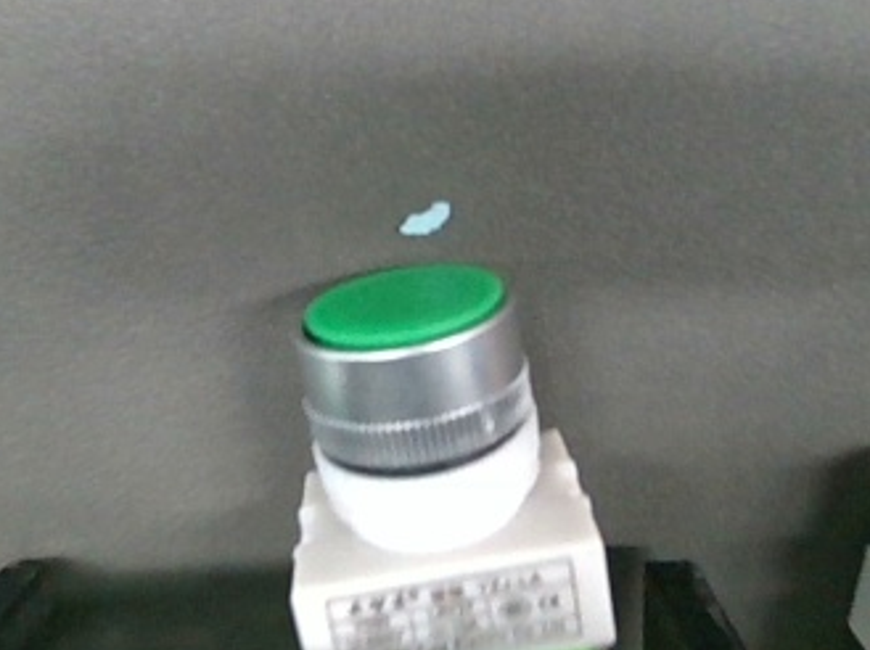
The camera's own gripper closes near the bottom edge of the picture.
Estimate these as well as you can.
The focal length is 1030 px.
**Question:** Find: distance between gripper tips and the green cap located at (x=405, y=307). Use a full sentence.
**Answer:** Measured at the fingertips, my distance to the green cap located at (x=405, y=307) is 7.0 cm.

